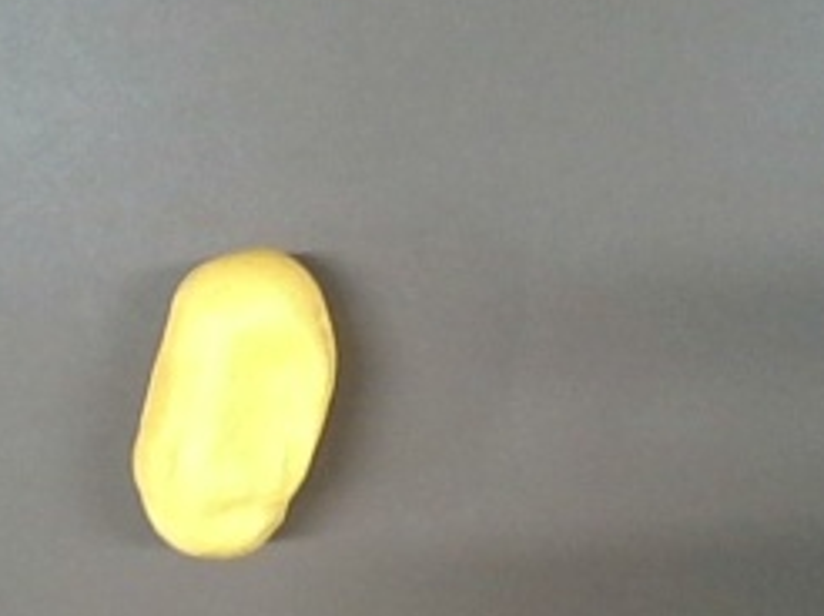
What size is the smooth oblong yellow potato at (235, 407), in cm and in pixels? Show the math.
Real span ~ 9.2 cm
Endpoints: (198, 557), (274, 251)
Span in pixels = sqrt((274 - 198)**2 + (557 - 251)**2) = 315 px
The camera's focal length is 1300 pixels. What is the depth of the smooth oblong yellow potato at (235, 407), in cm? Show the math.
Depth = focal length * real span / span in pixels = 1300 * 9.2 / 315 = 38.0 cm
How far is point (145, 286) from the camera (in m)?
0.411
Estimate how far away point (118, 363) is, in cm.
41.5
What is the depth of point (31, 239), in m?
0.409
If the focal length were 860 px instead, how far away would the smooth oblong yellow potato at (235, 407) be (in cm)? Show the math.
Depth = focal length * real span / span in pixels = 860 * 9.2 / 315 = 25.1 cm
